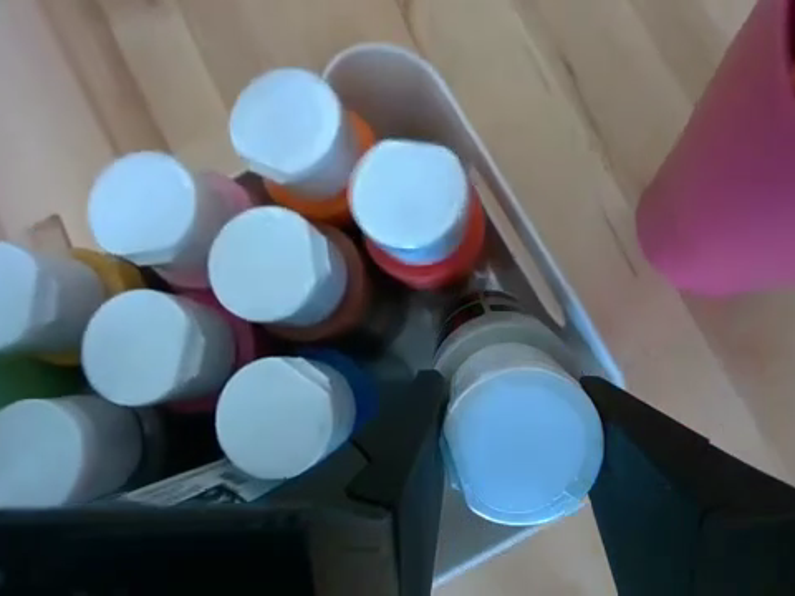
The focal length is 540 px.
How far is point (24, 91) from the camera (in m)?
0.24
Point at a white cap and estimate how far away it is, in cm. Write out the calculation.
Location: (287, 403)
Opposite edges: (226, 454), (338, 372)
Size in the image = √((338 - 226)² + (454 - 372)²) = 139 px
Physical size ≈ 3.0 cm
Depth = focal length × physical size / size in the image = 540 × 3.0 / 139 = 11.7 cm
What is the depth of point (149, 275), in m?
0.16
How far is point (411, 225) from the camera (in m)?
0.12
